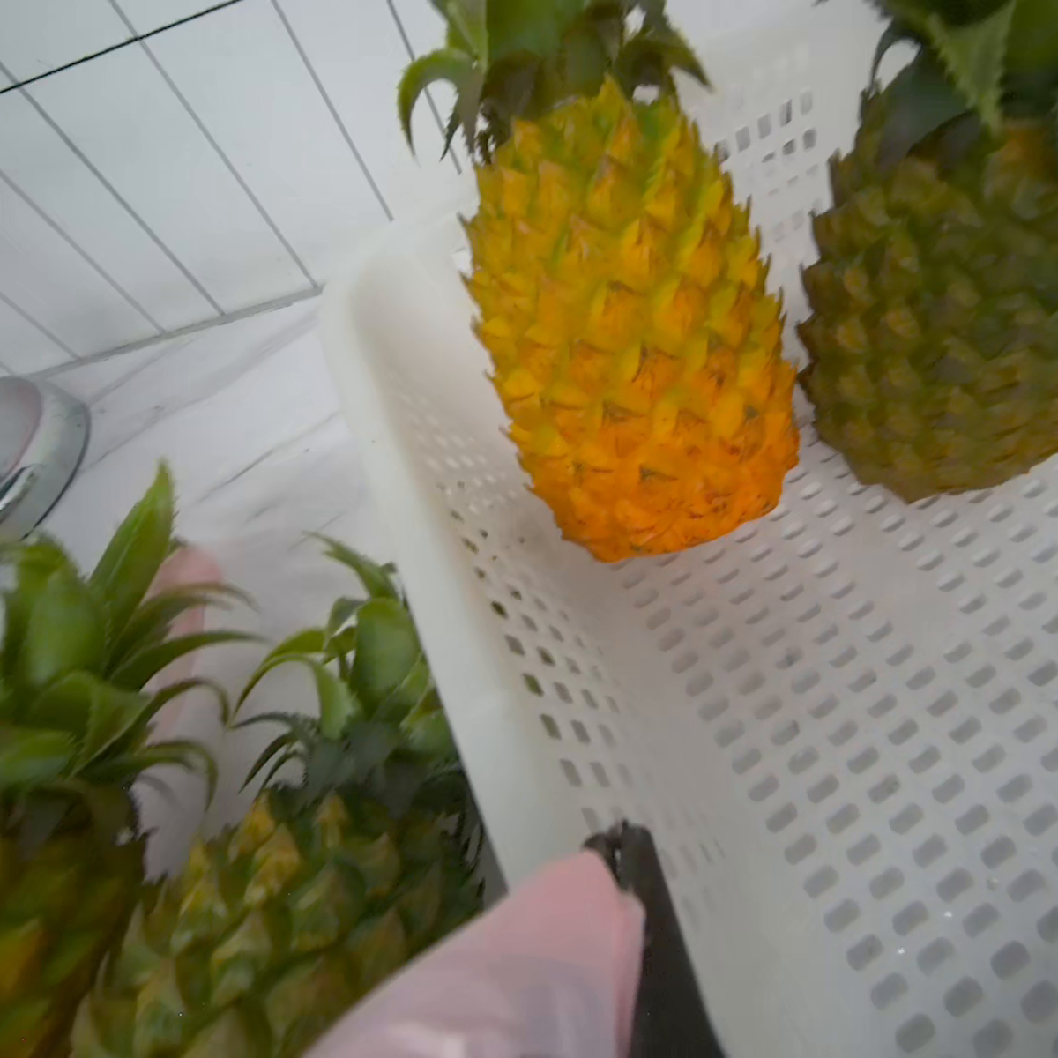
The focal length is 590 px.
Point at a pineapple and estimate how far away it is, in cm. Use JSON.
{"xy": [619, 270], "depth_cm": 15.7}
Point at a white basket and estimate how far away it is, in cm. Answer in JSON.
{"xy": [1042, 755], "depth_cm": 18.2}
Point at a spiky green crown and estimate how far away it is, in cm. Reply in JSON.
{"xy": [531, 53], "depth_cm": 16.1}
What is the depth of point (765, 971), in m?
0.163
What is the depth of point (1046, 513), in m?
0.218
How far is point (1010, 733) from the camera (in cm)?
18.7
